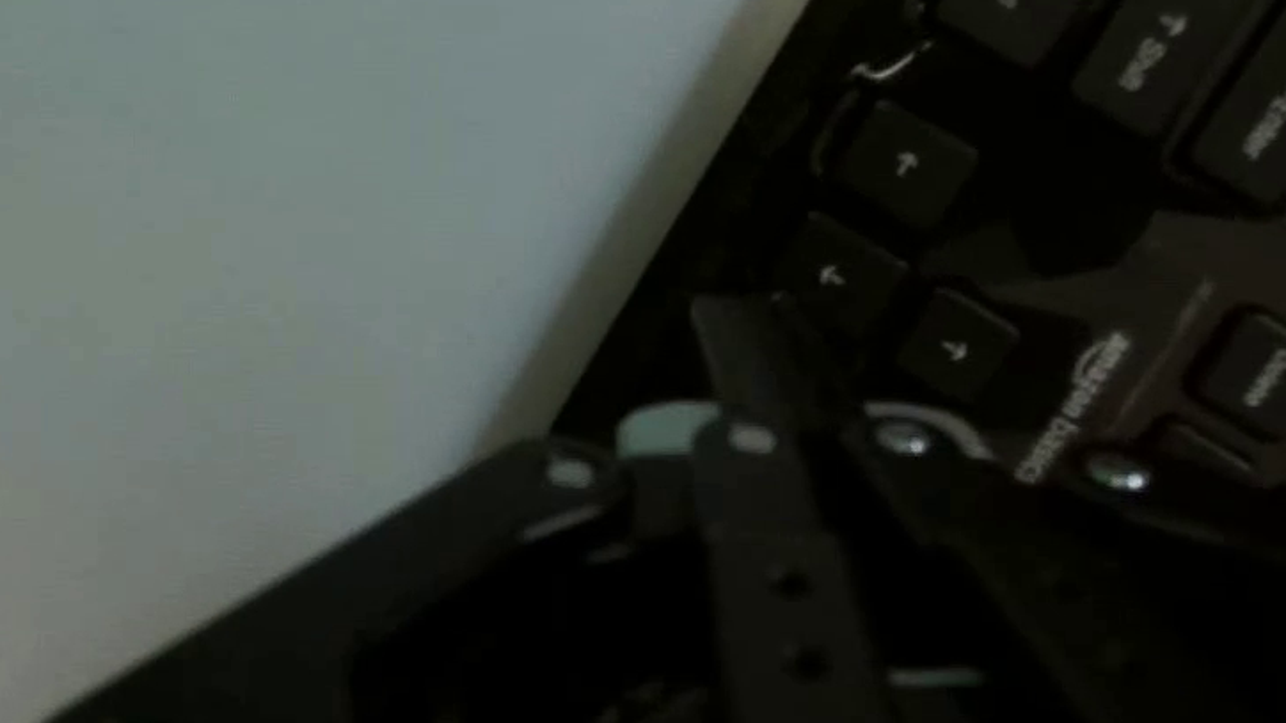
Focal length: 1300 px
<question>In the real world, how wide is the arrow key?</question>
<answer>1.7 cm</answer>
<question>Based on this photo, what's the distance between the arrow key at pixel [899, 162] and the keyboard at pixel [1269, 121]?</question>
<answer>5.0 cm</answer>
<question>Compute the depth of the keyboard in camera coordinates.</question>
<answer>18.1 cm</answer>
